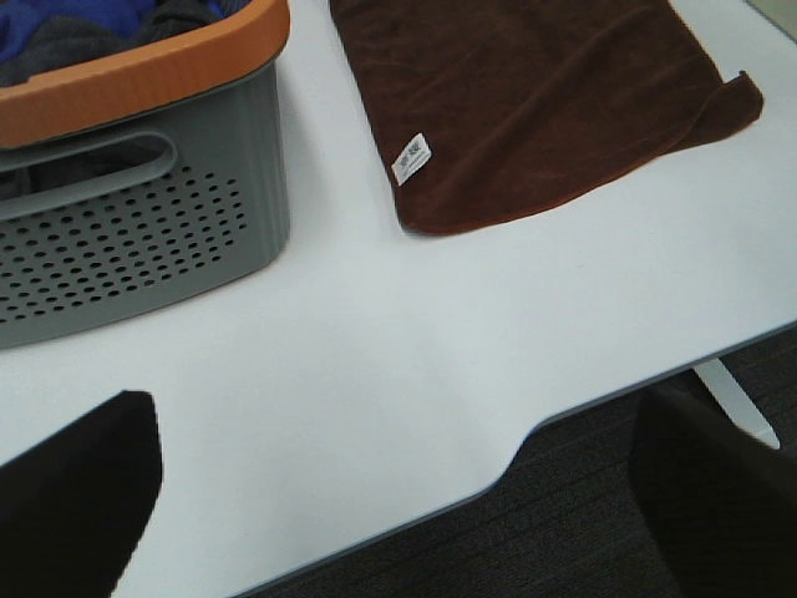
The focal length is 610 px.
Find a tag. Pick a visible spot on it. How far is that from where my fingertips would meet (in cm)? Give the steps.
Where the fingertips would meet: pixel (395, 433), depth ~ 12.1 cm
Tag: pixel (411, 157), depth ~ 46.3 cm
Ahead = object depth - fingertip depth = 46.3 - 12.1 = 34.2 cm
Right of the fingertips ~ 1.2 cm
Down from the fingertips ~ -11.7 cm
Distance = sqrt(ahead**2 + right**2 + down**2) = sqrt(34.2**2 + 1.2**2 + (-11.7)**2) = 36.2 cm
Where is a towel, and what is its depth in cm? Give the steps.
Pixel: (536, 100)
Edges: (369, 117), (757, 117)
Size in the image = 757 - 369 = 388 px
Actual size ~ 32.8 cm
Depth = focal length * actual size / size in the image = 610 * 32.8 / 388 = 51.6 cm
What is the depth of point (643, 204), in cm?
47.3
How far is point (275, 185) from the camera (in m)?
0.375
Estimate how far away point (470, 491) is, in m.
0.348
